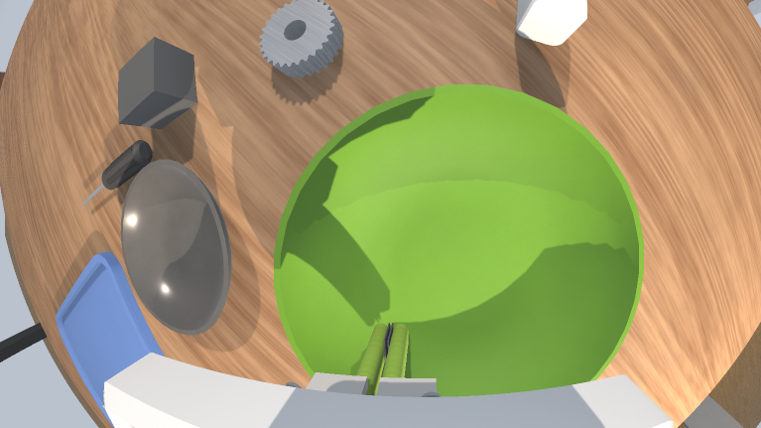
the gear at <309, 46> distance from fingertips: 13.8 cm
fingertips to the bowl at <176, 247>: 13.6 cm left, 3.8 cm up, 0.9 cm forward
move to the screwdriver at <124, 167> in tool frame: 17.3 cm left, 9.1 cm up, 0.5 cm back
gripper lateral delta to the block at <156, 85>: 11.8 cm left
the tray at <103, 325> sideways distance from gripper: 28.7 cm left
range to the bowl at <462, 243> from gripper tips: 5.3 cm
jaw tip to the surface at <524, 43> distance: 15.6 cm
